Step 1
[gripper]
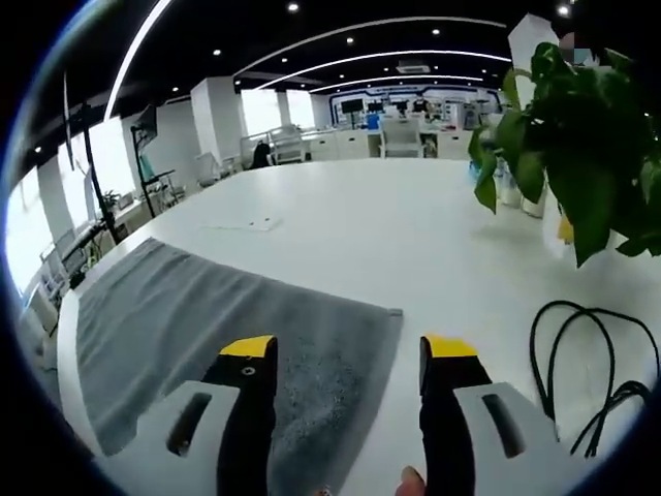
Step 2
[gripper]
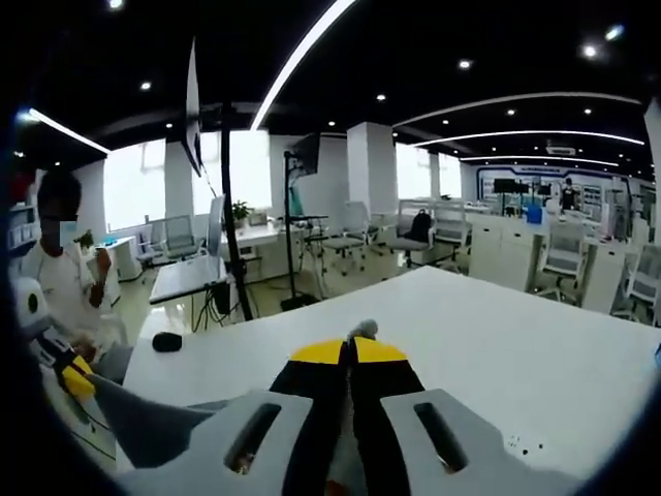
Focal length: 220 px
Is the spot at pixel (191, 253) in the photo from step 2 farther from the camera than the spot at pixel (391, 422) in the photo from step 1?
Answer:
yes
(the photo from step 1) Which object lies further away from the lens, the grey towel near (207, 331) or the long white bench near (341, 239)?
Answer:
the long white bench
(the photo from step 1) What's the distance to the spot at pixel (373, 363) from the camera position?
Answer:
about 0.15 m
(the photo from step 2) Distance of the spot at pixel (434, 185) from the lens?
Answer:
about 5.47 m
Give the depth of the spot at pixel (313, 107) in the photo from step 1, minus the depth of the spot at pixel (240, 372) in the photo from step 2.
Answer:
5.25 m
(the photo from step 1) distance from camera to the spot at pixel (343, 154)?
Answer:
about 2.56 m
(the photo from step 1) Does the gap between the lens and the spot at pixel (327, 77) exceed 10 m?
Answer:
no
